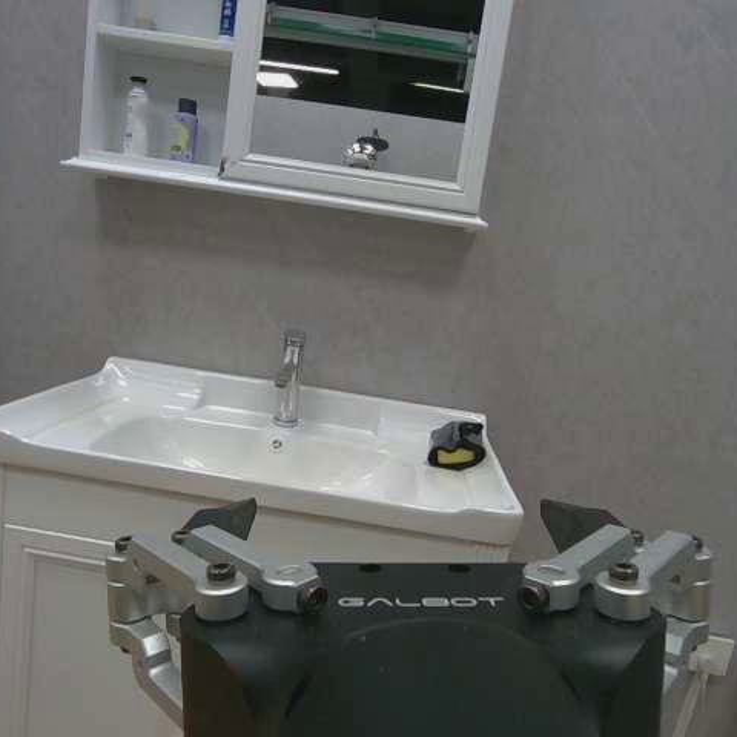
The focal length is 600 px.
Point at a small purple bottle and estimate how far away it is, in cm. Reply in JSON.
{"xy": [185, 122], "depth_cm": 112.1}
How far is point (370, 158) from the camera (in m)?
1.11
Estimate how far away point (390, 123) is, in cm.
109.2
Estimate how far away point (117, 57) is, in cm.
116.2
